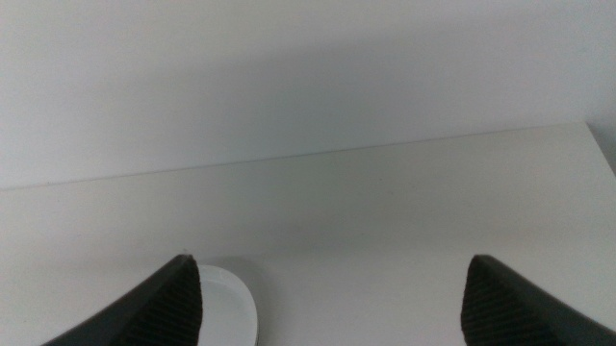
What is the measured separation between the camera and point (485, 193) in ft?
1.76

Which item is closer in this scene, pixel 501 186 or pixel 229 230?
pixel 501 186

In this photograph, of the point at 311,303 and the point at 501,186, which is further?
the point at 501,186

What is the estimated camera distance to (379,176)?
59.8 cm

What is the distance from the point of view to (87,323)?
0.08m

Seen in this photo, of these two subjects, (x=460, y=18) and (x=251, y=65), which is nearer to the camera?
(x=460, y=18)

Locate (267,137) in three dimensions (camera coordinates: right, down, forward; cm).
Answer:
(-5.1, -5.5, 64.4)

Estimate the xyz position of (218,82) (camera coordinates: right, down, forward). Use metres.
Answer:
(-0.111, -0.124, 0.579)

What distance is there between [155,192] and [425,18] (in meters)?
0.46

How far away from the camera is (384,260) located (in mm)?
500

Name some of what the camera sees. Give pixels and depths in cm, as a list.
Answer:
- stacked bowls (225, 308): 50.4 cm

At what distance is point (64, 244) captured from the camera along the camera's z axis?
64.4 centimetres

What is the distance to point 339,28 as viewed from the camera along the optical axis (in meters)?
0.51

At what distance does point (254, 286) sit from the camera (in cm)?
51.7

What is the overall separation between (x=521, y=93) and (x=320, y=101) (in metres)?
0.26

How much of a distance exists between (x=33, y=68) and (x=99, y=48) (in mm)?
108

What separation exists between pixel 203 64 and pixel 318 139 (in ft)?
0.63

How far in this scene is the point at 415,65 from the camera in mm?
541
